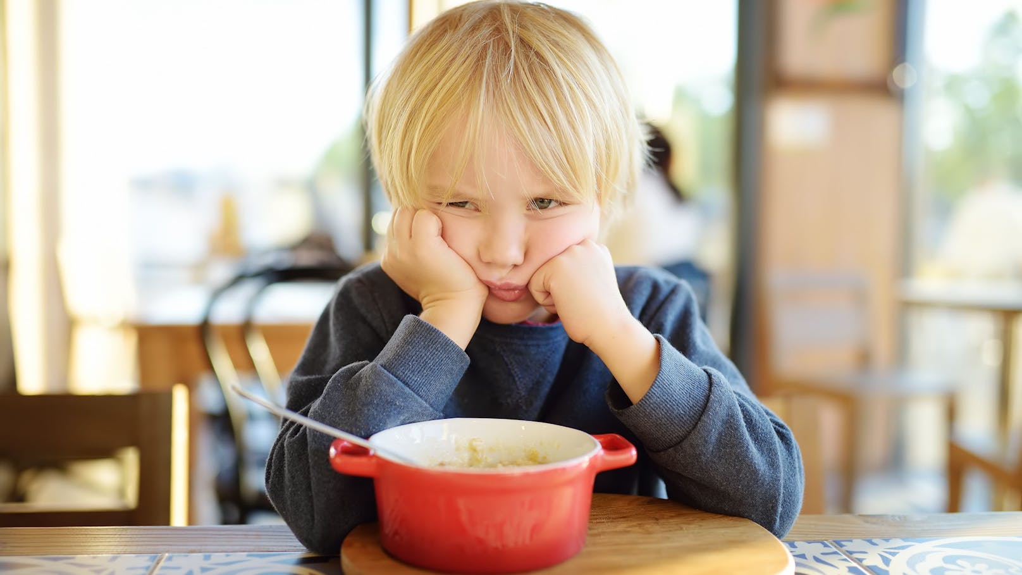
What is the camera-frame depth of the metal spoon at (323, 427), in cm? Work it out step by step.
Edges: (231, 388), (409, 465)
Physical span parallel to the image plane: about 12.3 cm
Apparent span = sqrt((409 - 231)^2 + (465 - 388)^2) = 194 px
Focal length: about 790 px
Depth = focal length * physical span / apparent span = 790 * 12.3 / 194 = 50.1 cm
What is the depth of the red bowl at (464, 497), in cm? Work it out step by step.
Edges: (329, 461), (637, 461)
Physical span parallel to the image plane: about 18.9 cm
Apparent span = 637 - 329 = 308 px
Depth = focal length * physical span / apparent span = 790 * 18.9 / 308 = 48.5 cm
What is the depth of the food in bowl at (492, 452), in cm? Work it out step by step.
Edges: (434, 463), (548, 463)
Physical span parallel to the image plane: about 8.5 cm
Apparent span = 548 - 434 = 114 px
Depth = focal length * physical span / apparent span = 790 * 8.5 / 114 = 58.9 cm
